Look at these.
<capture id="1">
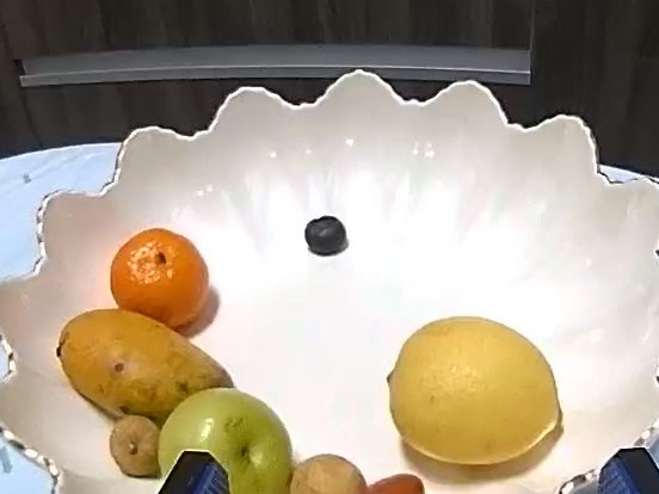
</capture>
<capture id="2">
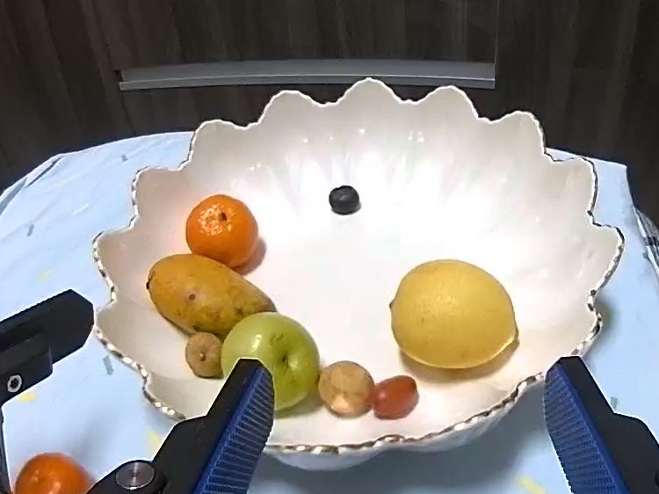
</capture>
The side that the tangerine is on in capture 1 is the left.
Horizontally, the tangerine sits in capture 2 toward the left.
